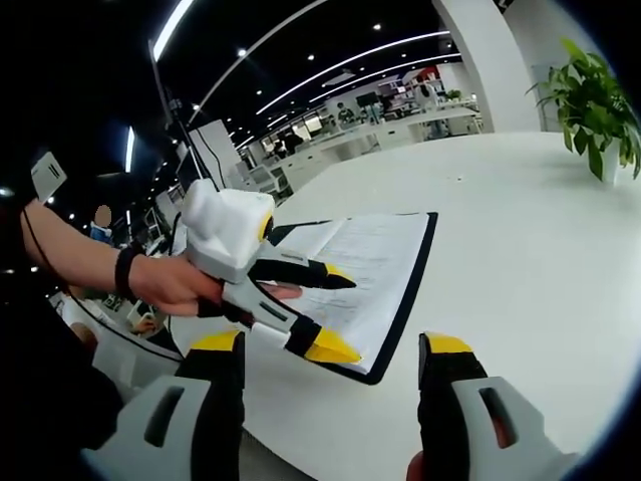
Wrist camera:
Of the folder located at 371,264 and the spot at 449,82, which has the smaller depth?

folder located at 371,264

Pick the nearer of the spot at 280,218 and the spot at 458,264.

spot at 458,264

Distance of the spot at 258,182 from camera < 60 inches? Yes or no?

no

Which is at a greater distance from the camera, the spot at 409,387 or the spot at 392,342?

spot at 392,342

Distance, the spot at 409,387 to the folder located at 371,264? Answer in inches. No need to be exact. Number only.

8

